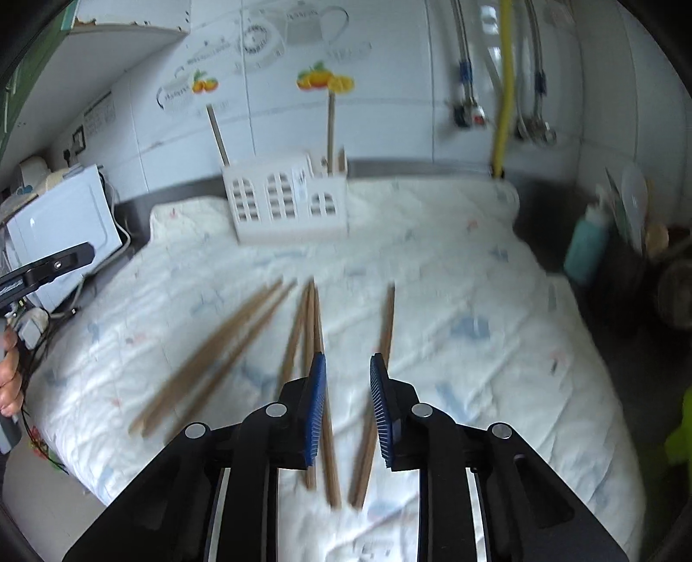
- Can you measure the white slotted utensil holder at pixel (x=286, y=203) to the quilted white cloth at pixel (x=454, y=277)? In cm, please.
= 26.1
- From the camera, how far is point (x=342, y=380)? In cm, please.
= 21.3
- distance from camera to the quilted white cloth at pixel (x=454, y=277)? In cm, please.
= 31.7
